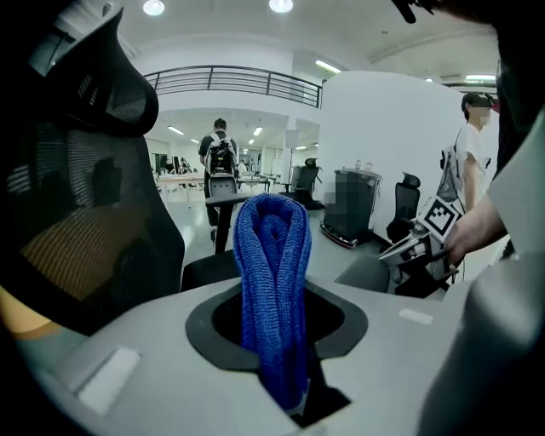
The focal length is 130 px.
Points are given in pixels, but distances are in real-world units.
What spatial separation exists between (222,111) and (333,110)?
9.226 feet

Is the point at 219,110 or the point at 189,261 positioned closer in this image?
the point at 189,261

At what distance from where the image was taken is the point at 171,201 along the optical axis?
309.8cm

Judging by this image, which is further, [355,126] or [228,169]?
[355,126]

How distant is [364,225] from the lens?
1.599m

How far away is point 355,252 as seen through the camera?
156.5cm

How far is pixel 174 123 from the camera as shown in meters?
3.140

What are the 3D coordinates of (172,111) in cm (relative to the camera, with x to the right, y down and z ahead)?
(-253.8, -255.7, 215.6)

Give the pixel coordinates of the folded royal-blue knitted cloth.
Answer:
(272, 289)

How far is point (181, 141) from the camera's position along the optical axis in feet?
16.690

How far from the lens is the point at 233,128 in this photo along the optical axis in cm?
419.1

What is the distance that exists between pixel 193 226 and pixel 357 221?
241.6 centimetres

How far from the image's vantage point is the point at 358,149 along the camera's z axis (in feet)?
6.769

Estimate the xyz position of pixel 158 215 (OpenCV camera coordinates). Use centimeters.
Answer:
(-33.8, 0.4, 30.0)

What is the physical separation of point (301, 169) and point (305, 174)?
22.3 cm

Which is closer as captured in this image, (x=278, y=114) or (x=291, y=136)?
(x=291, y=136)

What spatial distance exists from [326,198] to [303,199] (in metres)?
1.185

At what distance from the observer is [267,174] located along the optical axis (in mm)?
7101
